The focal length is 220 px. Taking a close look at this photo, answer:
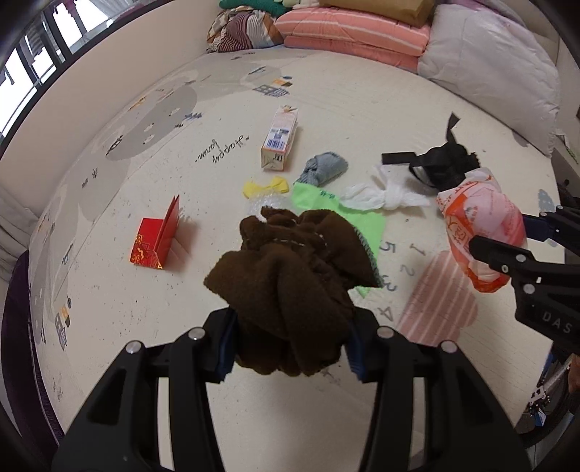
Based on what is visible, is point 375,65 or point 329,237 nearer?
point 329,237

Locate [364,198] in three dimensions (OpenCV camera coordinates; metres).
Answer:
(0.099, -0.050, 0.291)

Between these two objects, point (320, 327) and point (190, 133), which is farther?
point (190, 133)

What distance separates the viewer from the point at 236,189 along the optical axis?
0.347m

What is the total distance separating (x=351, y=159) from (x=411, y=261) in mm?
187

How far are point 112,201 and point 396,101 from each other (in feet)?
2.294

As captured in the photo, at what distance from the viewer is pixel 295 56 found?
0.602 meters

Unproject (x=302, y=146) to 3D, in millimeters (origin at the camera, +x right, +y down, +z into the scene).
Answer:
(20, -156, 368)

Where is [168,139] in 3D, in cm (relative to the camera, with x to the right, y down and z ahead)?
(-30.4, -23.6, 45.0)

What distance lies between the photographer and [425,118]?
37.2cm

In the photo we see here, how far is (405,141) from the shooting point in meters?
0.345

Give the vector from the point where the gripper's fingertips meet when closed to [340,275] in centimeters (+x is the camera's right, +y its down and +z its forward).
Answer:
(2.2, -1.7, -3.5)

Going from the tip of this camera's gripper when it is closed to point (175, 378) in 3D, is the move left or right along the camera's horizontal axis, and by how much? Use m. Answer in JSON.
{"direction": "left", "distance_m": 0.036}

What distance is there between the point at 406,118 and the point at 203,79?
72.9cm

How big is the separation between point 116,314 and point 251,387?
26.5 cm

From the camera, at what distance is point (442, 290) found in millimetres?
232

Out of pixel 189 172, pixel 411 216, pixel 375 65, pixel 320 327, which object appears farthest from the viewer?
pixel 375 65

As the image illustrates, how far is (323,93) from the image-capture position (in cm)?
44.3

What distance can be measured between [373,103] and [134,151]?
638 millimetres

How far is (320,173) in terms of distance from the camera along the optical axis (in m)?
0.304

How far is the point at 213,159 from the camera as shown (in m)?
0.388

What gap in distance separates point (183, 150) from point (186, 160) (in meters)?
0.038

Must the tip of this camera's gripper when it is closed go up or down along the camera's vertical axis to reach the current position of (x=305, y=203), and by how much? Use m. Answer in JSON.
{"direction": "up", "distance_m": 0.079}

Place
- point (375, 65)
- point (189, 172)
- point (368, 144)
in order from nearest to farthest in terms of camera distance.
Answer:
point (368, 144)
point (189, 172)
point (375, 65)

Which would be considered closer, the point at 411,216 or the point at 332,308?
the point at 332,308

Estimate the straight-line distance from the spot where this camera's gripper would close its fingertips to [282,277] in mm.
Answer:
53

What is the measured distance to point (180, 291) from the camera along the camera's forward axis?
0.282 metres
